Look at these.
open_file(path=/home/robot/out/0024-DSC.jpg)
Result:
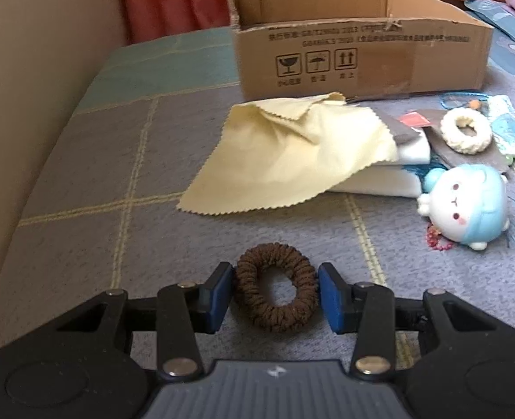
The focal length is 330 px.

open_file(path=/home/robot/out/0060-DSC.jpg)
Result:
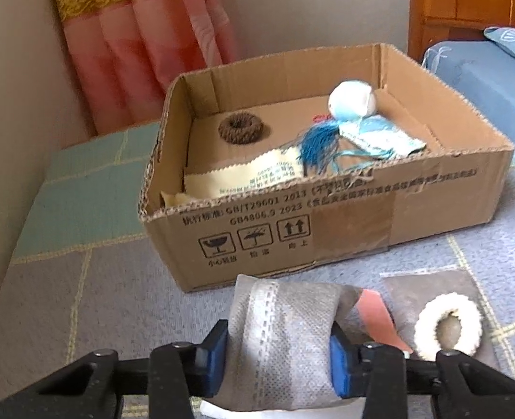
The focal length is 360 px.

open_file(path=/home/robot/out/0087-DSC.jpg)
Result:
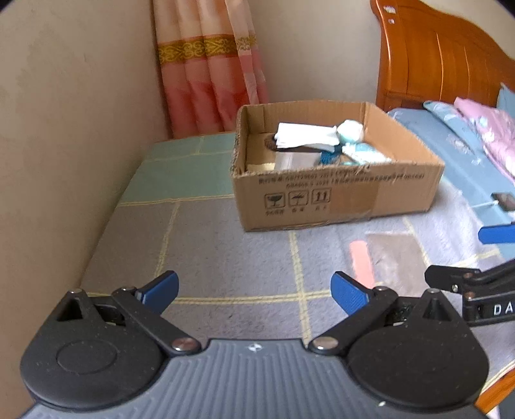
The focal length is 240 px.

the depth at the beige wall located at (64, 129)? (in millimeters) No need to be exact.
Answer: It's roughly 218 mm from the lens.
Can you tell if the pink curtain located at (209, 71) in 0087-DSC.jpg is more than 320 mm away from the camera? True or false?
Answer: true
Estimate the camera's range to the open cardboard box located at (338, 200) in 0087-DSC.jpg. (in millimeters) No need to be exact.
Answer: Looks like 242 mm.
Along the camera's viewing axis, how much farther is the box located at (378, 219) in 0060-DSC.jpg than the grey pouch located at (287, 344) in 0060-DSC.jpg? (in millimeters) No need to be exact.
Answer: Roughly 93 mm farther from the camera.
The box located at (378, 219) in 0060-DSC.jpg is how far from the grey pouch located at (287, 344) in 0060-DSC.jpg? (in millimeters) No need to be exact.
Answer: Somewhere around 123 mm.
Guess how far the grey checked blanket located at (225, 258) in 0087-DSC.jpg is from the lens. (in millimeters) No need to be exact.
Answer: Roughly 247 mm from the viewpoint.
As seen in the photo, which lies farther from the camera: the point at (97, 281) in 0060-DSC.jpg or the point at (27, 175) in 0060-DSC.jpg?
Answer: the point at (27, 175) in 0060-DSC.jpg
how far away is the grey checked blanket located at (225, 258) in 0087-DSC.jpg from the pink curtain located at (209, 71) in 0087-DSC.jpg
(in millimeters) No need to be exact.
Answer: I'd say 590 mm.
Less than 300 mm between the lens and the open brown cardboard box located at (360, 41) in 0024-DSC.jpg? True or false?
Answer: true
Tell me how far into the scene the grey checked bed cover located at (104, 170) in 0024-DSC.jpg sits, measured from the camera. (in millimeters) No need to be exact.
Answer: Around 245 mm.
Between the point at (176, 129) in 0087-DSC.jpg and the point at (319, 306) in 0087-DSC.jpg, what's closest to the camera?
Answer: The point at (319, 306) in 0087-DSC.jpg, I think.
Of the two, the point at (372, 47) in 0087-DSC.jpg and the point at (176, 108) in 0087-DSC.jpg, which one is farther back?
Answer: It would be the point at (372, 47) in 0087-DSC.jpg.
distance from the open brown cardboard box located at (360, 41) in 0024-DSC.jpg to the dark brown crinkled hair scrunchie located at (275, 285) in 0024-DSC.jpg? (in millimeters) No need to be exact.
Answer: Just about 198 mm.
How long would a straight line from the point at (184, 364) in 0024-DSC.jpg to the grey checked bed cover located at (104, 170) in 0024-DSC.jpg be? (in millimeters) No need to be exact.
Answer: Roughly 222 mm.
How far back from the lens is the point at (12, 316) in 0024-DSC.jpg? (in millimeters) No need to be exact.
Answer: Close to 159 mm.
